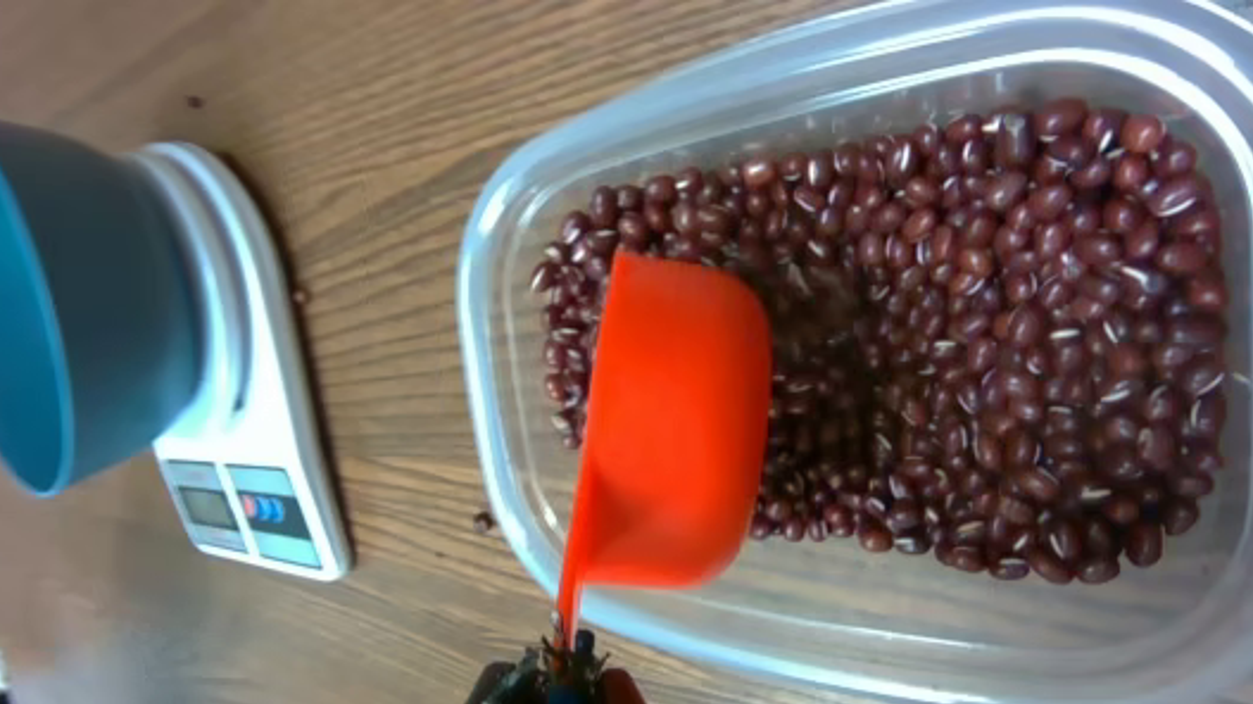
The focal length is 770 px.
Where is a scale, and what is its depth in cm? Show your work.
Position in the image: (241, 443)
Opposite edges: (166, 143), (268, 566)
Span in the image = √((268 - 166)² + (566 - 143)²) = 435 px
True span ≈ 21.6 cm
Distance = focal length · true span / span in the image = 770 · 21.6 / 435 = 38.2 cm
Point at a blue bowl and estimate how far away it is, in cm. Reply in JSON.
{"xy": [60, 300], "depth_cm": 28.0}
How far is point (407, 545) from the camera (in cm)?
35.3
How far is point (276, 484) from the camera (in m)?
0.374
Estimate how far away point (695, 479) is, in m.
0.123
